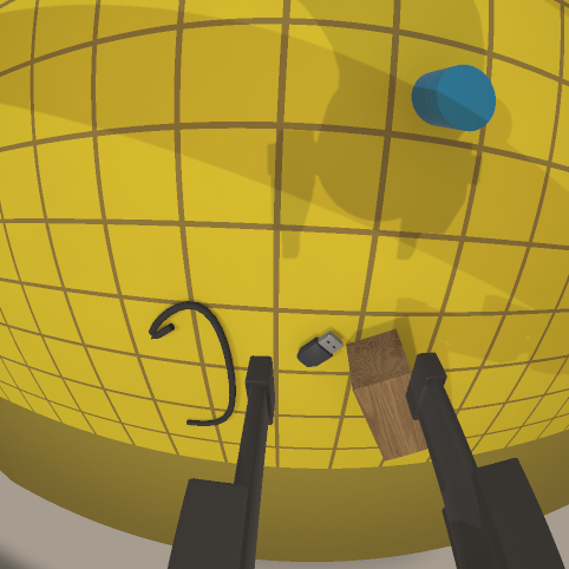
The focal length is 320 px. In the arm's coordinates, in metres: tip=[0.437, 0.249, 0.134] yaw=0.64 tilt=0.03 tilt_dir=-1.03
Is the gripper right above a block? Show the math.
Block: pixel (385, 393)
Where the gripper would land: (331, 276)
Gap right in the image ≈ 0.036 m
Gap up in the image ≈ -0.060 m
Image right, in the arm's axes = (cos(yaw), sin(yaw)) = (cos(0.64), sin(0.64)) = (0.802, 0.597)
Image up, in the arm's axes = (-sin(yaw), cos(yaw)) = (-0.597, 0.802)
Move = gap right × image right + gap up × image up = 0.036 × (0.802, 0.597) + (-0.060) × (-0.597, 0.802) = (0.065, -0.027) m
Target = tip + move = (0.437, 0.249) + (0.065, -0.027) = (0.502, 0.222) m
Length of the move = √(0.065² + (-0.027)²) = 0.070 m
Lined up (within 0.02 m)? 0.070 ≥ 0.02, so no
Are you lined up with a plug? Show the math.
Plug: pixel (319, 350)
Where the gripper would land: (331, 276)
Gap right in the image ≈ -0.006 m
Gap up in the image ≈ -0.054 m
Image right, in the arm's axes = (cos(yaw), sin(yaw)) = (cos(0.64), sin(0.64)) = (0.802, 0.597)
Image up, in the arm's axes = (-sin(yaw), cos(yaw)) = (-0.597, 0.802)
Move = gap right × image right + gap up × image up = -0.006 × (0.802, 0.597) + (-0.054) × (-0.597, 0.802) = (0.027, -0.047) m
Target = tip + move = (0.437, 0.249) + (0.027, -0.047) = (0.464, 0.202) m
Length of the move = √(0.027² + (-0.047)²) = 0.054 m
Lined up (within 0.02 m)? 0.054 ≥ 0.02, so no
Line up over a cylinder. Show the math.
Cylinder: pixel (455, 98)
Where the gripper would land: (331, 276)
Gap right in the image ≈ 0.051 m
Gap up in the image ≈ 0.112 m
Image right, in the arm's axes = (cos(yaw), sin(yaw)) = (cos(0.64), sin(0.64)) = (0.802, 0.597)
Image up, in the arm's axes = (-sin(yaw), cos(yaw)) = (-0.597, 0.802)
Move = gap right × image right + gap up × image up = 0.051 × (0.802, 0.597) + 0.112 × (-0.597, 0.802) = (-0.026, 0.120) m
Target = tip + move = (0.437, 0.249) + (-0.026, 0.120) = (0.411, 0.369) m
Length of the move = √((-0.026)² + 0.120²) = 0.123 m
Lined up to begin with (within 0.02 m)? 0.123 ≥ 0.02, so no
